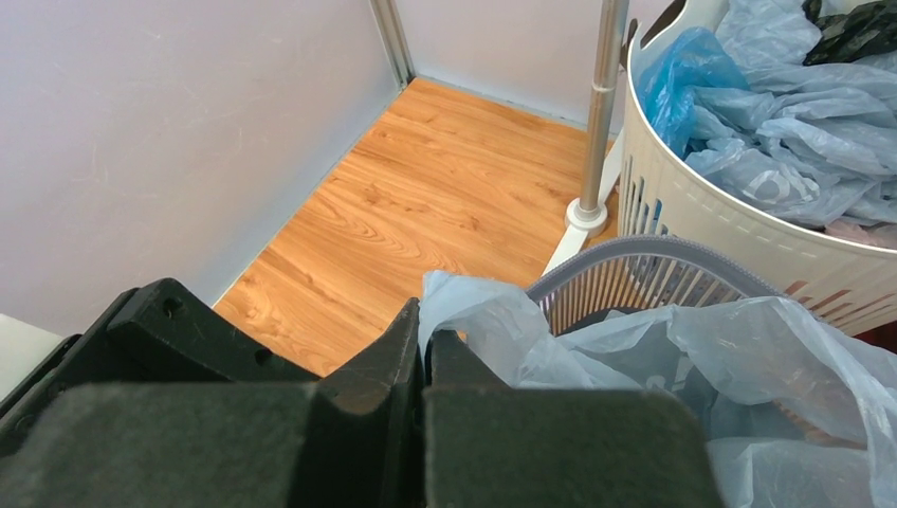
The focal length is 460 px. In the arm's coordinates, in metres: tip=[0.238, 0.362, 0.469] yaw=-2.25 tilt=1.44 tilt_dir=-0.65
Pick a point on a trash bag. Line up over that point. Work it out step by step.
Trash bag: pixel (696, 64)
Spot straight below the gripper: (515, 478)
Offset right in the image ~ 0.211 m
Offset up in the image ~ 0.312 m
Image right, in the arm's axes = (cos(yaw), sin(yaw)) = (cos(-2.25), sin(-2.25)) = (-0.628, -0.778)
Image up, in the arm's axes = (-sin(yaw), cos(yaw)) = (0.778, -0.628)
Move = offset right * image right + offset up * image up = 0.211 * (-0.628, -0.778) + 0.312 * (0.778, -0.628) = (0.110, -0.360) m
Target = tip + move = (0.238, 0.362) + (0.110, -0.360) = (0.348, 0.002) m
Distance to move = sqrt(0.110**2 + (-0.360)**2) = 0.376 m
Lined up before the move (within 0.02 m)? 0.376 >= 0.02, so no
